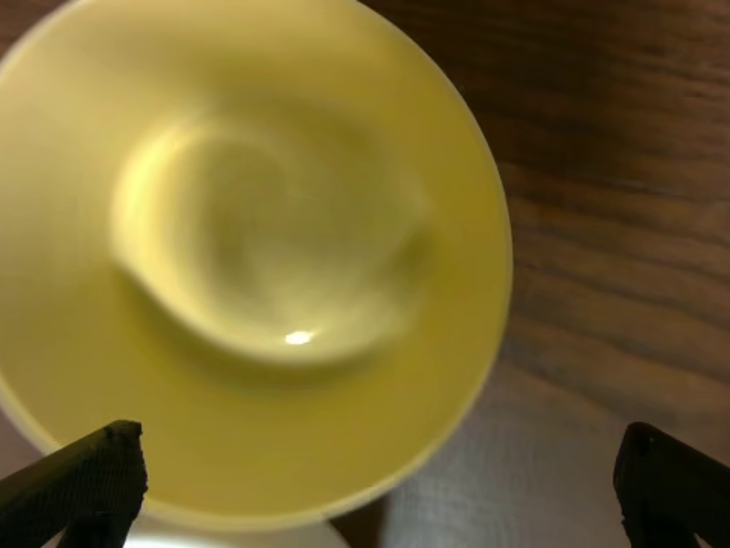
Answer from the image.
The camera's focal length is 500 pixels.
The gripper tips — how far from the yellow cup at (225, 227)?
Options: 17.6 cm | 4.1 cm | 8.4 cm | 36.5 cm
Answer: 8.4 cm
